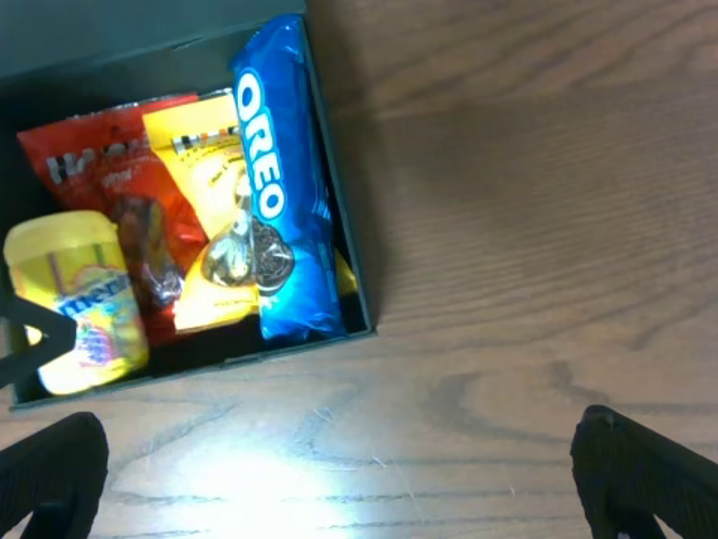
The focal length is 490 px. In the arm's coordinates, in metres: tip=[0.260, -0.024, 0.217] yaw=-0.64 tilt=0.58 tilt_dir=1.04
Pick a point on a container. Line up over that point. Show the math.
Container: pixel (118, 53)
Spot straight below the gripper: (360, 370)
Error right in the image ≈ -0.134 m
Error up in the image ≈ 0.178 m
Image right, in the arm's axes = (cos(yaw), sin(yaw)) = (cos(-0.64), sin(-0.64)) = (0.802, -0.597)
Image up, in the arm's axes = (-sin(yaw), cos(yaw)) = (0.597, 0.802)
Move = error right * image right + error up * image up = -0.134 * (0.802, -0.597) + 0.178 * (0.597, 0.802) = (-0.001, 0.223) m
Goal = tip + move = (0.260, -0.024) + (-0.001, 0.223) = (0.259, 0.199) m
Length of the move = sqrt((-0.001)^2 + 0.223^2) = 0.223 m
Lined up before moving (within 0.02 m)? 0.223 >= 0.02, so no
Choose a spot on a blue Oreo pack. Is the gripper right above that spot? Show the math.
Blue Oreo pack: pixel (295, 261)
Spot straight below the gripper: (360, 370)
Error right in the image ≈ -0.030 m
Error up in the image ≈ 0.059 m
Image right, in the arm's axes = (cos(yaw), sin(yaw)) = (cos(-0.64), sin(-0.64)) = (0.802, -0.597)
Image up, in the arm's axes = (-sin(yaw), cos(yaw)) = (0.597, 0.802)
Move = error right * image right + error up * image up = -0.030 * (0.802, -0.597) + 0.059 * (0.597, 0.802) = (0.011, 0.065) m
Goal = tip + move = (0.260, -0.024) + (0.011, 0.065) = (0.271, 0.041) m
Length of the move = sqrt(0.011^2 + 0.065^2) = 0.066 m
Lined up (within 0.02 m)? 0.066 >= 0.02, so no
